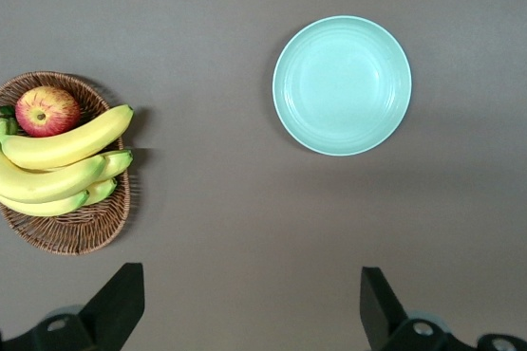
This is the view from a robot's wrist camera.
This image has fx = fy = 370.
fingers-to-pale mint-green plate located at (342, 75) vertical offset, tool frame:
0.136 m up.
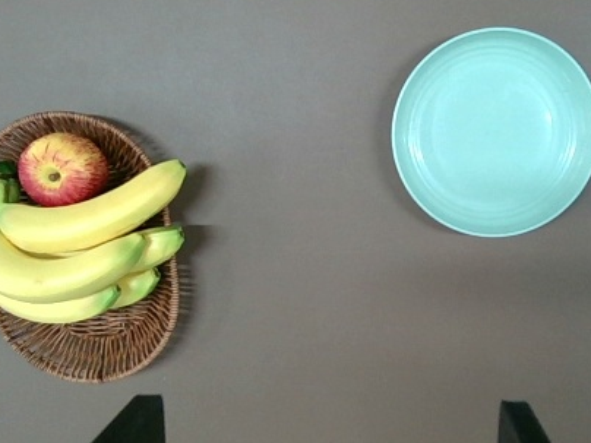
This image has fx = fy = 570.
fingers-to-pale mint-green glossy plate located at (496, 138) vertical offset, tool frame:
0.106 m up.
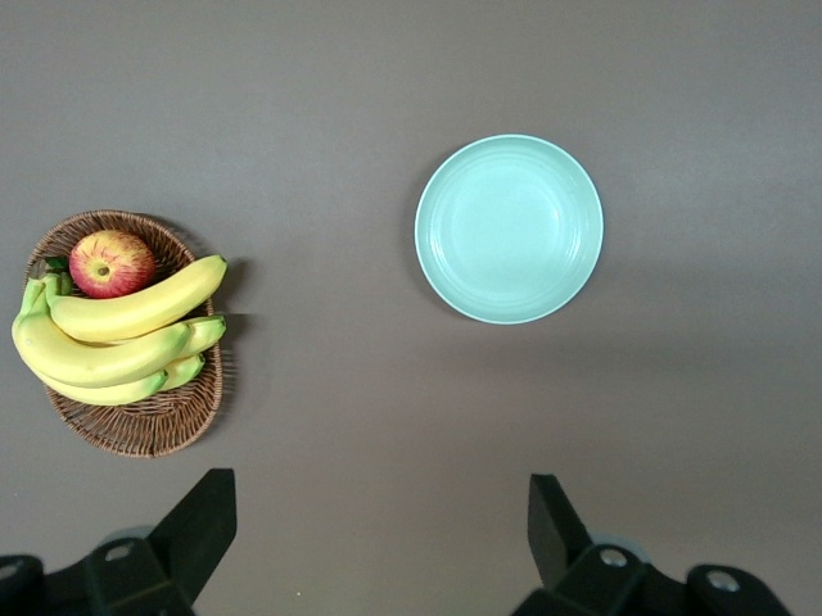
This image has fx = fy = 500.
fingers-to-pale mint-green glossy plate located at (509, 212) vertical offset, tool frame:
0.139 m up.
